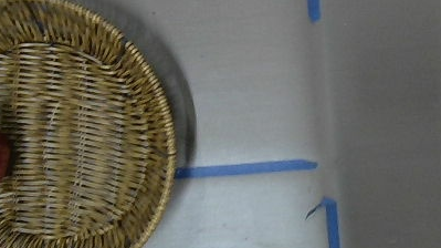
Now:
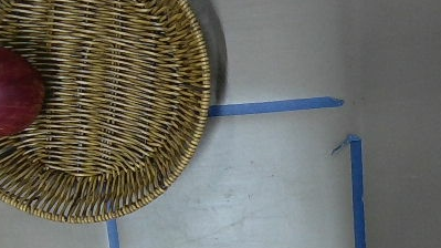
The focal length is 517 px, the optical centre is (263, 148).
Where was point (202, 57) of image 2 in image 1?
[167, 122]
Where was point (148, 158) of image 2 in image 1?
[116, 222]
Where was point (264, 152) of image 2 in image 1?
[236, 215]
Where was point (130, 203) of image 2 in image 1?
out of view
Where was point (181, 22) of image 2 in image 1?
[145, 87]
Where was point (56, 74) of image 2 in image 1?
[23, 137]
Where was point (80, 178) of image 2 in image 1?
[47, 241]
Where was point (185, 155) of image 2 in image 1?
[151, 220]
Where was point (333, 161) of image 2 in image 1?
[308, 224]
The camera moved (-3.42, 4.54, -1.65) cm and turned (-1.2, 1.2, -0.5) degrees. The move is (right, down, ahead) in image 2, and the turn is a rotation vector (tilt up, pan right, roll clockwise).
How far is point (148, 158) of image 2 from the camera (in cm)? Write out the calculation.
Match in image 1: (116, 222)
Lens distortion: small
Corrected for the turn = (116, 222) rotated by (1.2, -1.2, 0.5) degrees = (104, 210)
Shift in y = 210 - 158 = 52 px
Pixels from centre = 210 - 148 = 62 px
Depth = (focal length × move down - pixels from centre × move ahead) / shift = (517 × 4.54 - 62 × (-1.65)) / 52 = (2347.18 - (-102.3)) / 52 = 2449.48 / 52 = 47.1 cm
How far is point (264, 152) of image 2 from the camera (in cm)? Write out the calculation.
Match in image 1: (236, 215)
Lens distortion: small
Corrected for the turn = (236, 215) rotated by (1.2, -1.2, 0.5) degrees = (225, 204)
Shift in y = 204 - 152 = 52 px
Pixels from centre = 204 - 148 = 56 px
Depth = (focal length × move down - pixels from centre × move ahead) / shift = (517 × 4.54 - 56 × (-1.65)) / 52 = (2347.18 - (-92.4)) / 52 = 2439.58 / 52 = 46.9 cm
